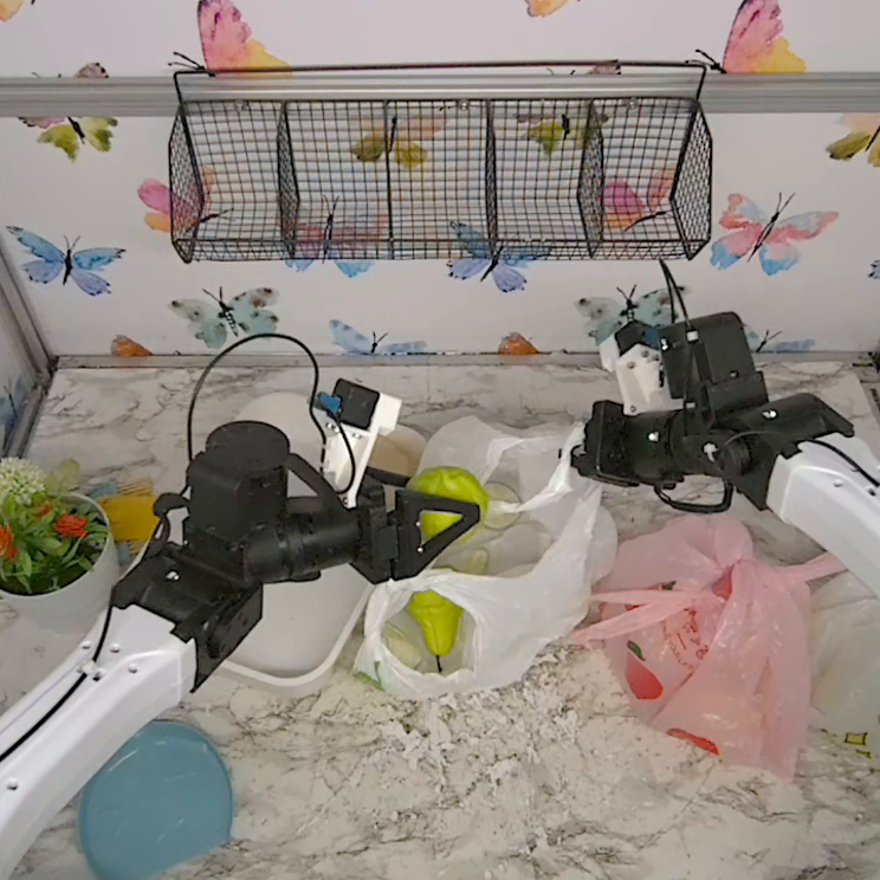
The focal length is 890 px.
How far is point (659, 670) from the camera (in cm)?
86.1
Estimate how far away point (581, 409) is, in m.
1.184
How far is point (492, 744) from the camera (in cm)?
89.5
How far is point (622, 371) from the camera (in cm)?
80.2
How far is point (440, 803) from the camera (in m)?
0.860
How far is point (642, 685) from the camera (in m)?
0.875
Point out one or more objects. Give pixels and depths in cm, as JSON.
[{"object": "blue paddle shaped board", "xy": [187, 793], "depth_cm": 86.2}, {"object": "black wire mesh basket", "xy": [246, 166], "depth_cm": 100.1}, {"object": "potted plant white pot", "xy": [45, 548], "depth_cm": 85.4}]
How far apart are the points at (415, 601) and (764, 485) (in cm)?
39.0
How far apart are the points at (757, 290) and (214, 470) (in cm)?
85.4
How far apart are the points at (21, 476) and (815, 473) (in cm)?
73.5
